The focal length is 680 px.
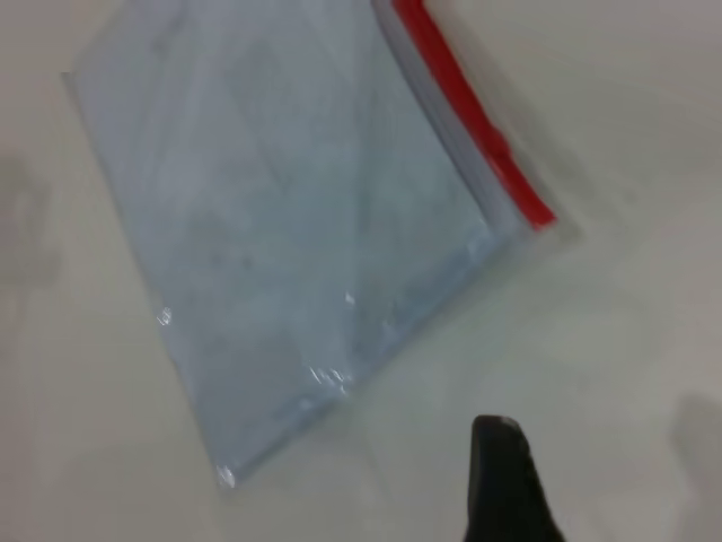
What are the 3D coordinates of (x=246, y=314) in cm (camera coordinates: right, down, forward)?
(-5.9, 2.0, 37.1)

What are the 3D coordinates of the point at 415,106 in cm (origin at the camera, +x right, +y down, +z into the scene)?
(2.9, -8.1, 32.7)

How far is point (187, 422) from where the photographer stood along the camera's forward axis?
0.388 metres

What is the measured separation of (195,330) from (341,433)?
0.111 meters

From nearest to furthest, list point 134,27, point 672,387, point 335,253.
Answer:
point 672,387 < point 335,253 < point 134,27

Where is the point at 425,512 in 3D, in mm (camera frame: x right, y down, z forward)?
(32, 105, 307)

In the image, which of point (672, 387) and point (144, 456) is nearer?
point (672, 387)

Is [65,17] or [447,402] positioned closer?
[447,402]

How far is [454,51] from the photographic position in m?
0.320

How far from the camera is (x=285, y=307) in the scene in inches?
14.05

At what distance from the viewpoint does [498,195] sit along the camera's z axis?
30.2 cm

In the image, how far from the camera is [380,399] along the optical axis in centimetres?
32.2

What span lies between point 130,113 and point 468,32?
0.225m

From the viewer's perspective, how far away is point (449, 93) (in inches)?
12.46

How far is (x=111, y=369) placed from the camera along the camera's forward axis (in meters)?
0.424

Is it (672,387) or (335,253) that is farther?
(335,253)

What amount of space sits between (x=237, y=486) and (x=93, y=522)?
117mm

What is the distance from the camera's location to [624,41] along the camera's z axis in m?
0.285

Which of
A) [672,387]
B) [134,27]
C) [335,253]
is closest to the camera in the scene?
[672,387]

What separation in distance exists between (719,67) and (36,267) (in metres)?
0.418

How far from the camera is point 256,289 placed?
14.49 inches

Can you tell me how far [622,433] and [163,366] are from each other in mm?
253

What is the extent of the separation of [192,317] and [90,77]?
0.187 metres
